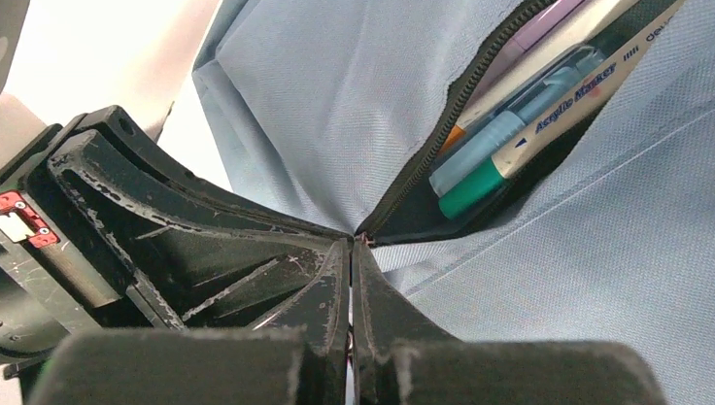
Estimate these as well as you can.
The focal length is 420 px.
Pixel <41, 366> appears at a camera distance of 28.9 cm.
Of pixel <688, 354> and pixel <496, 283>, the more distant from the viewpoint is pixel <496, 283>.
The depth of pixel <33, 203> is 11.8 cm.
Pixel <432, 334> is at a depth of 7.4 cm.
